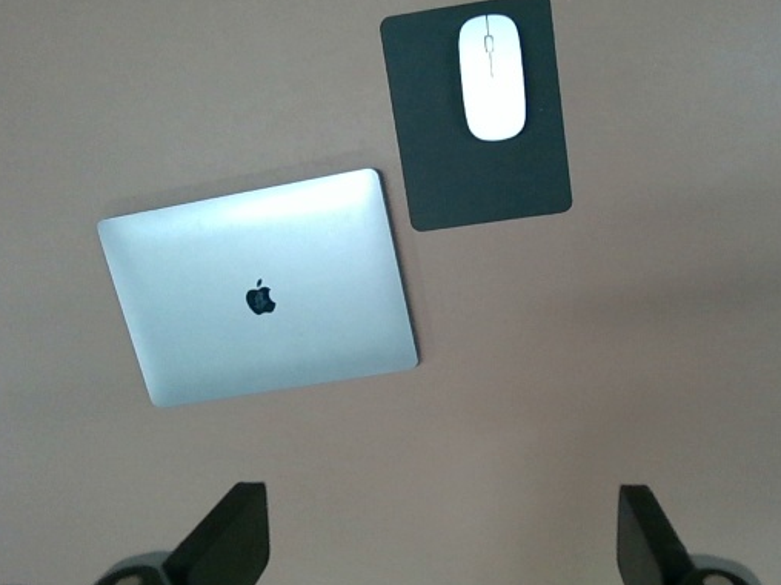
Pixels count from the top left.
1. Tell me how wide the mouse at (491, 54) is.
2 inches
2. Checking: how far is the mouse at (491, 54) from my camera right now?
22 inches
3. Roughly how long would you say the mouse at (491, 54) is?
4 inches
